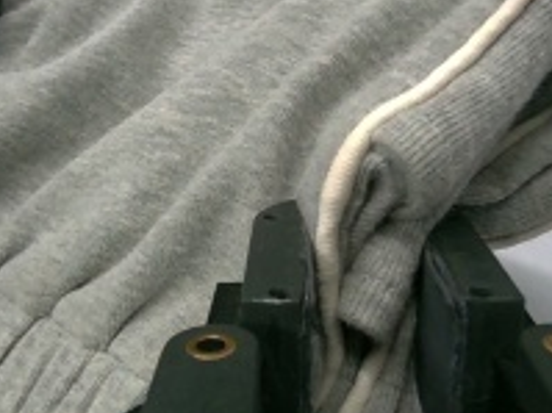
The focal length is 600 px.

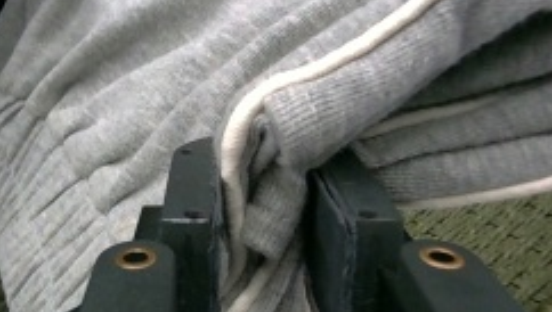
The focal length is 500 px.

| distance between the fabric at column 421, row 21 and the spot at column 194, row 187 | 4.5 centimetres |
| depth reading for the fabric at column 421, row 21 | 8.2 centimetres |
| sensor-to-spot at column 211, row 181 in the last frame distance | 8.3 centimetres |
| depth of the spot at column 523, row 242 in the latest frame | 30.7 centimetres |
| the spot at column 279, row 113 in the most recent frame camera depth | 8.2 centimetres |
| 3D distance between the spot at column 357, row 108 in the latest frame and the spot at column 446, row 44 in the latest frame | 1.7 centimetres |
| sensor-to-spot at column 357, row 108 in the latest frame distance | 8.2 centimetres |
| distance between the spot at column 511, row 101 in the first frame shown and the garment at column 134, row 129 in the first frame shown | 8.8 centimetres |
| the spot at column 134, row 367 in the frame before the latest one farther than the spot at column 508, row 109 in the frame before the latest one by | 3.6 centimetres |
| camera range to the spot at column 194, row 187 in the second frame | 8.1 centimetres |
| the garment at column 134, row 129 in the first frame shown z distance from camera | 14.1 centimetres |
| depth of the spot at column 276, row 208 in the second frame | 8.6 centimetres |
